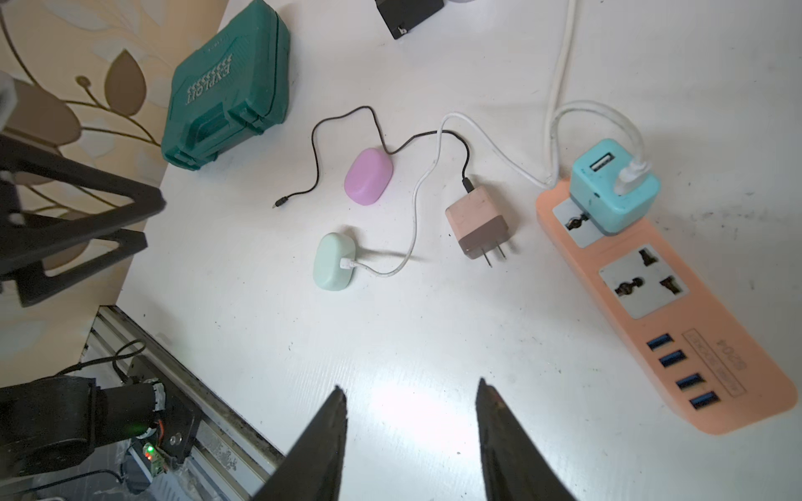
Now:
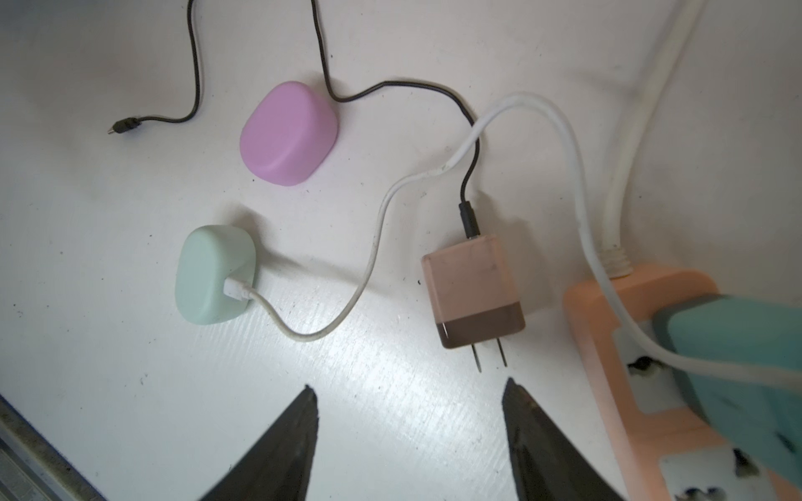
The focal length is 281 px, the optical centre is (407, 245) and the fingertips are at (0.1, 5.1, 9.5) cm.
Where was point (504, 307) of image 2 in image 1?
[494, 220]
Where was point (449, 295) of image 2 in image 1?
[461, 223]
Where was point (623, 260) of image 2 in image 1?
[556, 178]
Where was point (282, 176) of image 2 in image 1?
[366, 198]
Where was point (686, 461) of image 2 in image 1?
[614, 267]
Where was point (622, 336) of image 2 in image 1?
[558, 210]
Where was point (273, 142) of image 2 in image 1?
[360, 179]
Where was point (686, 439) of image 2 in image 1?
[609, 254]
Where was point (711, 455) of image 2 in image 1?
[628, 259]
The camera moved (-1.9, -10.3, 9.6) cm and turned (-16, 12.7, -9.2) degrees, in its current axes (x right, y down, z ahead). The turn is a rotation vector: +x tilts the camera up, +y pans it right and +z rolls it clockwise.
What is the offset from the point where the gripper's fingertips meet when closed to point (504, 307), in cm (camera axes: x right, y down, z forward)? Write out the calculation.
In image 1: (494, 220)
Lens distortion: small
Corrected for the turn = (494, 220) rotated by (16, -12.7, 9.2) degrees = (441, 150)
Disparity in y = 150 - 307 = -157 px
Pixels from centre = 150 - 245 = -95 px
Depth = (focal length * move down - pixels from centre * move ahead) / disparity = (281 * (-10.3) - (-95) * 9.6) / (-157) = (-2894.3 - (-912)) / (-157) = -1982.3 / (-157) = 12.6 cm
Right of the camera ≈ 4.4 cm
Down from the camera ≈ 2.6 cm
From the fingertips = (right, down, depth) - fingertips = (4.4, 2.6, 12.6) - (0.1, 5.1, 9.5) = (4.3, -2.5, 3.1) cm
Would the fingertips close on that exact spot? no
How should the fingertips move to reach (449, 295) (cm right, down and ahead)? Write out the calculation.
In image 1: (461, 223)
Lens distortion: small
Corrected for the turn = (461, 223) rotated by (16, -12.7, 9.2) degrees = (409, 146)
Disparity in y = 146 - 295 = -149 px
Pixels from centre = 146 - 245 = -99 px
Depth = (focal length * move down - pixels from centre * move ahead) / disparity = (281 * (-10.3) - (-99) * 9.6) / (-149) = (-2894.3 - (-950.4)) / (-149) = -1943.9 / (-149) = 13.0 cm
Right of the camera ≈ 1.9 cm
Down from the camera ≈ 2.1 cm
From the fingertips = (right, down, depth) - fingertips = (1.9, 2.1, 13.0) - (0.1, 5.1, 9.5) = (1.8, -3.0, 3.5) cm
Would the fingertips close on that exact spot? no
